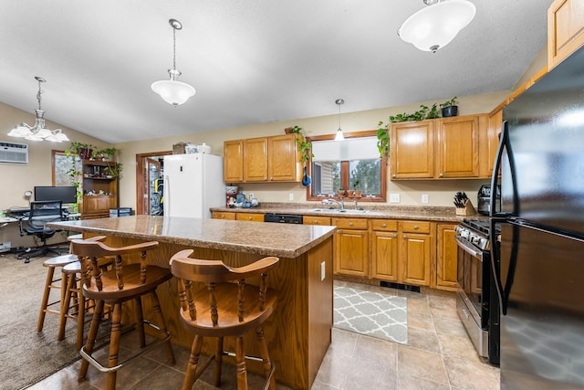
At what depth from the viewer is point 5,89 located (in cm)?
409

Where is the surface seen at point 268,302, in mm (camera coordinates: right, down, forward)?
(-118, 547, 1207)

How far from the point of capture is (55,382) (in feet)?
4.95

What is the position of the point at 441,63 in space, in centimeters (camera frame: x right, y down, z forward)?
(161, -142, 257)

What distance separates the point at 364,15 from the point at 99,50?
3.14 metres

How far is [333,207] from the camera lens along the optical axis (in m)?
3.79

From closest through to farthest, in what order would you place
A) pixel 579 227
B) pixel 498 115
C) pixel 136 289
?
pixel 579 227
pixel 136 289
pixel 498 115

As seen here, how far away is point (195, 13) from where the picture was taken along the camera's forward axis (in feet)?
7.39

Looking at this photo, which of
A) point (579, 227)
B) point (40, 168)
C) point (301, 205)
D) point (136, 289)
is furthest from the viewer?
point (40, 168)

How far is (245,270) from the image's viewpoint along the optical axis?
1.00 m

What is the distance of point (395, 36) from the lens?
2291 millimetres

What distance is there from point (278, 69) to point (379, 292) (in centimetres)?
297

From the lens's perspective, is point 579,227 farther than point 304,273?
No

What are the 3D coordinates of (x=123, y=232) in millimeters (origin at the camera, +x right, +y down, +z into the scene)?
(-1170, 260, 1650)

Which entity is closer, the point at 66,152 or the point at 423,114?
the point at 423,114

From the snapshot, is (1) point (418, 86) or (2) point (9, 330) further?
(1) point (418, 86)

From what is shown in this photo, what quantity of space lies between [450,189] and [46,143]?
7.74m

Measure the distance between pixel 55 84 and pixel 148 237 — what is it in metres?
4.18

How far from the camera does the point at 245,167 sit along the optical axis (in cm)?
414

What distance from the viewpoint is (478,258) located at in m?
1.77

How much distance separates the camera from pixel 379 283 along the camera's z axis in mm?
3066

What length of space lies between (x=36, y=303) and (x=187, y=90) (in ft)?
9.25

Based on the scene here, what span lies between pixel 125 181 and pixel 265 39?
5426mm
